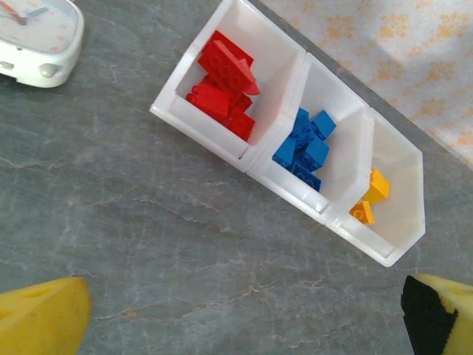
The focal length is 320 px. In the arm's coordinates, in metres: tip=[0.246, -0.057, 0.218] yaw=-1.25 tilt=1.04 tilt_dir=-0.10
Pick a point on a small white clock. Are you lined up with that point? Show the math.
Small white clock: at (24, 39)
Spot straight below the gripper: (95, 315)
Offset right in the image ≈ -0.102 m
Offset up in the image ≈ 0.208 m
Image right, in the arm's axes = (cos(yaw), sin(yaw)) = (cos(-1.25), sin(-1.25)) = (0.315, -0.949)
Image up, in the arm's axes = (-sin(yaw), cos(yaw)) = (0.949, 0.315)
Move = offset right × image right + offset up × image up = -0.102 × (0.315, -0.949) + 0.208 × (0.949, 0.315) = (0.165, 0.162) m
New position = tip + move = (0.246, -0.057) + (0.165, 0.162) = (0.411, 0.105) m
Length of the move = √(0.165² + 0.162²) = 0.231 m
Lined up (within 0.02 m)? 0.231 ≥ 0.02, so no
